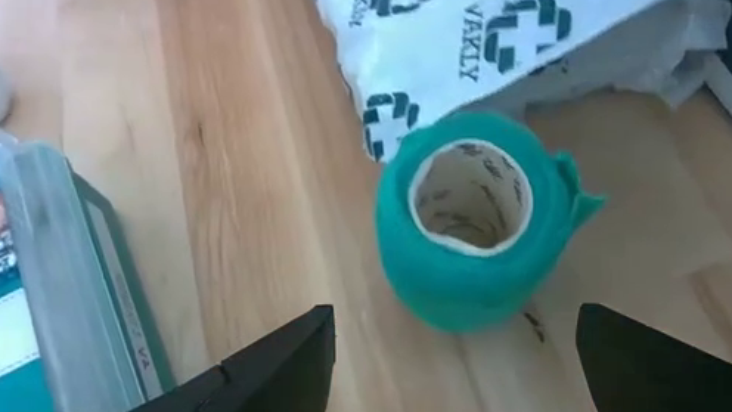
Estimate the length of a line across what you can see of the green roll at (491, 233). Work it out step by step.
True size ~ 4.5 cm
Edge pixels: (394, 159), (545, 275)
Size in pixels = sqrt((545 - 394)**2 + (275 - 159)**2) = 190 px
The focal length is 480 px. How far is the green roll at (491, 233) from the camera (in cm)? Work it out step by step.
Depth = focal length * true size / size in pixels = 480 * 4.5 / 190 = 11.4 cm
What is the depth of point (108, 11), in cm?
21.5
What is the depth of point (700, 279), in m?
0.156
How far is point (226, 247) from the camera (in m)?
0.167
